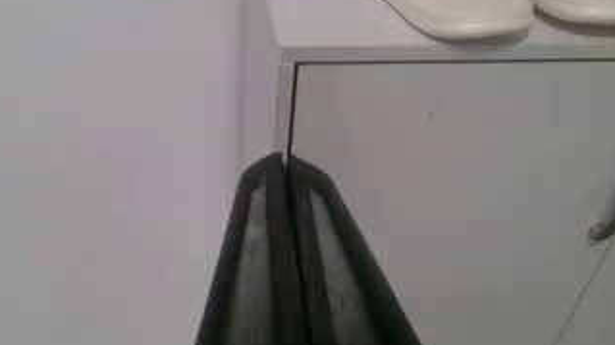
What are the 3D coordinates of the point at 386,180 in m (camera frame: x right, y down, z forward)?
(0.050, 0.006, 0.430)

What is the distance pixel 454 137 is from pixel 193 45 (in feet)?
1.147

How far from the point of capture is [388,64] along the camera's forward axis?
0.375 m

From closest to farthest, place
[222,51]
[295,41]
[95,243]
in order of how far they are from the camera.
[295,41]
[222,51]
[95,243]

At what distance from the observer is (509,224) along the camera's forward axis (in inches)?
18.91

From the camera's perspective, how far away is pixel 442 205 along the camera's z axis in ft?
1.495

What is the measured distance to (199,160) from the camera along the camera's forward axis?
2.486 feet

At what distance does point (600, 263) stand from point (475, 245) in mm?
117

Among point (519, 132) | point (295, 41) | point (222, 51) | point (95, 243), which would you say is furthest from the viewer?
point (95, 243)

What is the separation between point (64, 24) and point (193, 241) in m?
0.336

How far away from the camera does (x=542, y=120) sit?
42.5 centimetres

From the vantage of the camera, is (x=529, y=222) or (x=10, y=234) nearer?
(x=529, y=222)

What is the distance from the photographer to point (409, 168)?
428 millimetres

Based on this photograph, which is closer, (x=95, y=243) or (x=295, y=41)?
(x=295, y=41)

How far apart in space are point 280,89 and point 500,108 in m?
0.143

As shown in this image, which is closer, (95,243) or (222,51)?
(222,51)

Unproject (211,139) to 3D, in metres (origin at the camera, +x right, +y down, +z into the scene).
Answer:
(-0.118, -0.039, 0.742)

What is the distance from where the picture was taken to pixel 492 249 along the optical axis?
49.6 cm

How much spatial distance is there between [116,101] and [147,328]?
0.402 meters

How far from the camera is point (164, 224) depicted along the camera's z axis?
808mm

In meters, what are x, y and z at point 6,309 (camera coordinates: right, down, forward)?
(-0.444, 0.201, 0.864)

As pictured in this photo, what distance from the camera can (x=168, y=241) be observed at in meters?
0.828

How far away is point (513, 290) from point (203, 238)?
0.432 meters
